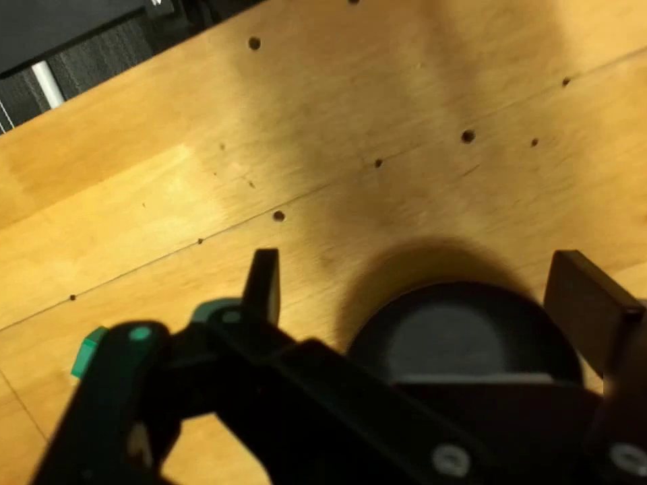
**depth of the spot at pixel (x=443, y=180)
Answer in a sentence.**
The distance from the camera to the spot at pixel (x=443, y=180) comes out to 36.4 cm.

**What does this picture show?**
A robot gripper's dark fingers reach over a wooden surface with small holes in it, with a round black object and a small green object nearby.

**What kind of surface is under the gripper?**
It is a light brown wooden surface with small dark holes in it.

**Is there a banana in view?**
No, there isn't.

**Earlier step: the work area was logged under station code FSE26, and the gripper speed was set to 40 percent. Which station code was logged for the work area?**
The station code logged was FSE26.

